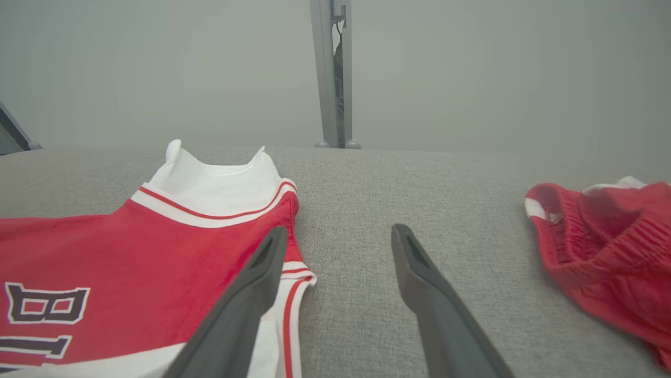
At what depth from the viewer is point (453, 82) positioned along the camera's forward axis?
494 millimetres

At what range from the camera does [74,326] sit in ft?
0.465

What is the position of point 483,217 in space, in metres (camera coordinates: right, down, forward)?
(0.117, 0.005, 0.203)

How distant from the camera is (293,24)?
18.75 inches

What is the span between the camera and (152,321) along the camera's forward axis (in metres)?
0.142

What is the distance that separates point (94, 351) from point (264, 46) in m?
0.547

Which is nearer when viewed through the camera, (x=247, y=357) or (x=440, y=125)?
(x=247, y=357)

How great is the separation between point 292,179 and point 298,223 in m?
0.070

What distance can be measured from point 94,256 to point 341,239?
170 millimetres

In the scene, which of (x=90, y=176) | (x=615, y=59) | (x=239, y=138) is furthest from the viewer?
(x=239, y=138)

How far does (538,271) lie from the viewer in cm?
16.1

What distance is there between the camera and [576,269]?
0.132 m

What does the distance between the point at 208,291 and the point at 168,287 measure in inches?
1.12

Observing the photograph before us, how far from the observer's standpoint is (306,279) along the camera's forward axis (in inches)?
5.95

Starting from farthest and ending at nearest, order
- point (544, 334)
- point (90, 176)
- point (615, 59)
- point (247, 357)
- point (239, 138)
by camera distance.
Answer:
1. point (239, 138)
2. point (615, 59)
3. point (90, 176)
4. point (544, 334)
5. point (247, 357)

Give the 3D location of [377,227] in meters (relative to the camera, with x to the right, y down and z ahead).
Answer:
(0.032, 0.013, 0.200)

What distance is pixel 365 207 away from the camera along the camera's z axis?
0.725ft

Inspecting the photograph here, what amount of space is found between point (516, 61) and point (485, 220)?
0.428 m

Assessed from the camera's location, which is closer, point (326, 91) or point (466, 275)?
point (466, 275)

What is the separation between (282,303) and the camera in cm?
13.2

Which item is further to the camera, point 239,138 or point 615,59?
point 239,138

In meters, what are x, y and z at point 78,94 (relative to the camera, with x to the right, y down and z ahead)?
(-0.662, -0.299, 0.637)

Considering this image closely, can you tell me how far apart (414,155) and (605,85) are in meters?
0.456
